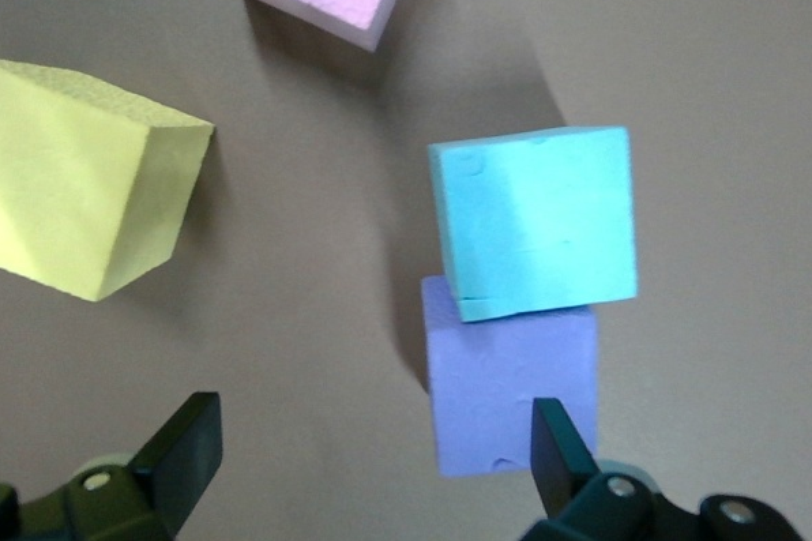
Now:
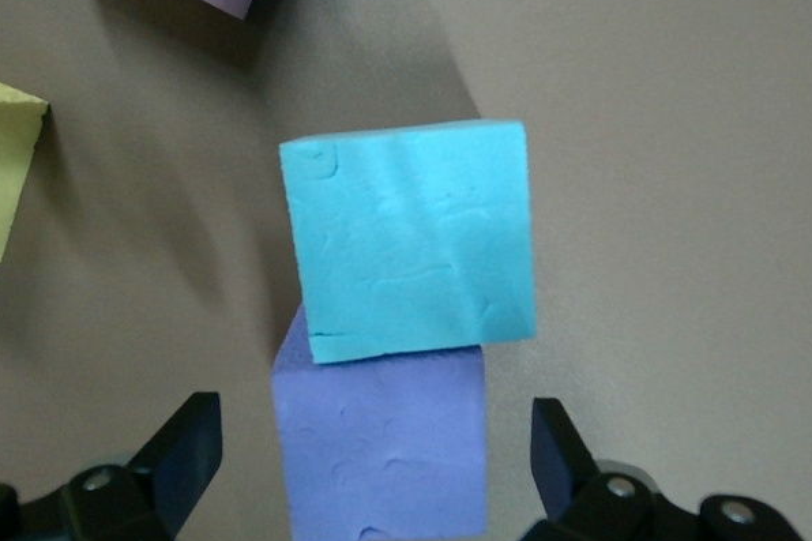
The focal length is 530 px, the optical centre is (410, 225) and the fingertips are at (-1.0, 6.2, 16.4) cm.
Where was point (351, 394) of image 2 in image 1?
[490, 346]
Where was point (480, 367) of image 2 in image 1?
[592, 322]
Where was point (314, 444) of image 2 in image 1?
[459, 389]
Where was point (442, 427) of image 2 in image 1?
[562, 372]
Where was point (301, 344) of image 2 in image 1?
[450, 306]
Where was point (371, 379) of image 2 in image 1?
[506, 334]
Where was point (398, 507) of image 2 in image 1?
[525, 441]
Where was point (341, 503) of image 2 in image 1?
[479, 438]
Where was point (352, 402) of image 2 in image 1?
[491, 353]
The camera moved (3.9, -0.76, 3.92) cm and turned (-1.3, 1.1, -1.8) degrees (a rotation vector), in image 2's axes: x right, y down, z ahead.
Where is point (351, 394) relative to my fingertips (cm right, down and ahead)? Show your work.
Match in image 1: (490, 346)
Lens distortion: small
Corrected for the turn = (490, 346) rotated by (1.3, -1.1, 1.8) degrees = (476, 335)
Parallax in x = 476 - 351 = 125 px
Pixels from centre = 476 - 410 = 66 px
Depth = (focal length × move right - pixels from centre × move ahead) / parallax = (530 × 3.9 - 66 × 3.92) / 125 = (2067 - 258.72) / 125 = 1808.28 / 125 = 14.5 cm
Right of the camera = (x - centre x) × depth / focal length = (351 - 410) × 14.5 / 530 = -1.6 cm
Down from the camera = (y - centre y) × depth / focal length = (394 - 225) × 14.5 / 530 = 4.6 cm
Offset = (right, down, depth) - fingertips = (-1.6, 4.6, 14.5) - (-1.0, 6.2, 16.4) = (-0.6, -1.6, -1.9) cm
Between the fingers? maybe
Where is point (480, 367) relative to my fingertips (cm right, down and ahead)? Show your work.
Match in image 1: (592, 322)
Lens distortion: small
Corrected for the turn = (592, 322) rotated by (1.3, -1.1, 1.8) degrees = (577, 314)
Parallax in x = 577 - 480 = 97 px
Pixels from centre = 577 - 410 = 167 px
Depth = (focal length × move right - pixels from centre × move ahead) / parallax = (530 × 3.9 - 167 × 3.92) / 97 = (2067 - 654.64) / 97 = 1412.36 / 97 = 14.6 cm
Right of the camera = (x - centre x) × depth / focal length = (480 - 410) × 14.6 / 530 = 1.9 cm
Down from the camera = (y - centre y) × depth / focal length = (367 - 225) × 14.6 / 530 = 3.9 cm
Offset = (right, down, depth) - fingertips = (1.9, 3.9, 14.6) - (-1.0, 6.2, 16.4) = (2.9, -2.3, -1.8) cm
Between the fingers? no
